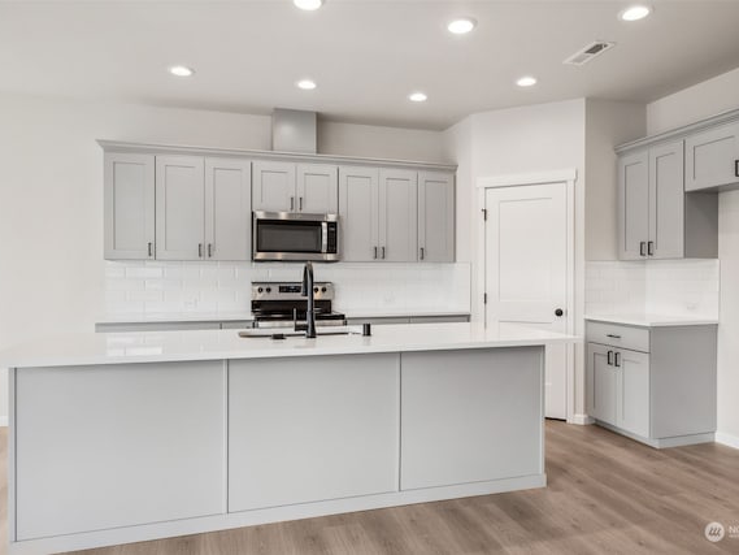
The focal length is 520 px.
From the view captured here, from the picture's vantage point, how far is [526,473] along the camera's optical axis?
9.63 feet

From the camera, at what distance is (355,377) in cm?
265

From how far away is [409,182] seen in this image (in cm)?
497

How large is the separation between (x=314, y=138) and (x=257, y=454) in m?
3.06

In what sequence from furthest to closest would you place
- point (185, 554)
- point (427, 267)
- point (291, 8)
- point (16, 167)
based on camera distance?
1. point (427, 267)
2. point (16, 167)
3. point (291, 8)
4. point (185, 554)

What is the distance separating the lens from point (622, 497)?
2.85 meters

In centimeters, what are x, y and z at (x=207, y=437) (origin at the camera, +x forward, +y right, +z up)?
(246, -76, -75)

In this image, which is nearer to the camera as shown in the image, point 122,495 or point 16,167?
point 122,495

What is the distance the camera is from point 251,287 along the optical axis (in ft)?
16.0

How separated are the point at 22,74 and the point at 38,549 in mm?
3367

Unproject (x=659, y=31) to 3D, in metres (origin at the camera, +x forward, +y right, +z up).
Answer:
(3.11, 1.77, 1.50)

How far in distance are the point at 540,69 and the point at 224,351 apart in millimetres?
2989

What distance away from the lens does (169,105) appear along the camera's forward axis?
4641 millimetres

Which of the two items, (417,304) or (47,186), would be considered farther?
(417,304)

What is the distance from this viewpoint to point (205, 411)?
2.45 meters

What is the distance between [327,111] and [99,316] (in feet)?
8.80

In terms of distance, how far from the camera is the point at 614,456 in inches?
138

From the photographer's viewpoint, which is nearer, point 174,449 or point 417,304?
point 174,449

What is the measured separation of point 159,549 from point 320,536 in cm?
71

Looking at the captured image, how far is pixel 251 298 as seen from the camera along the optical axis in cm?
487

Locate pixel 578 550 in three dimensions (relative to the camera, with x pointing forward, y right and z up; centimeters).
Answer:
(231, 95, -123)

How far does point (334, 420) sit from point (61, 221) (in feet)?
10.9

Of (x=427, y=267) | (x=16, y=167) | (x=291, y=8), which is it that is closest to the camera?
(x=291, y=8)
